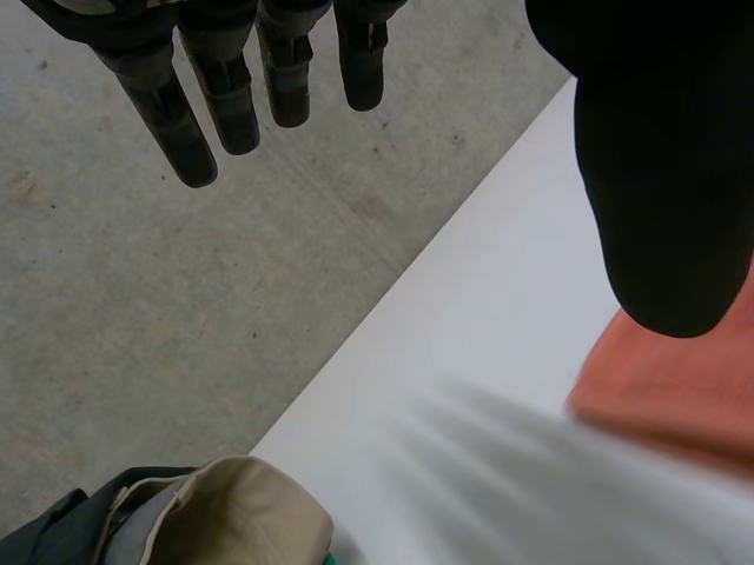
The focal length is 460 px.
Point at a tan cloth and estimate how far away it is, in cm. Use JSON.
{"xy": [237, 512], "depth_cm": 27.3}
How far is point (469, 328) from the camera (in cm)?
41.4
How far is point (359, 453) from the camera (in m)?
0.397
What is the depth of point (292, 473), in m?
0.466
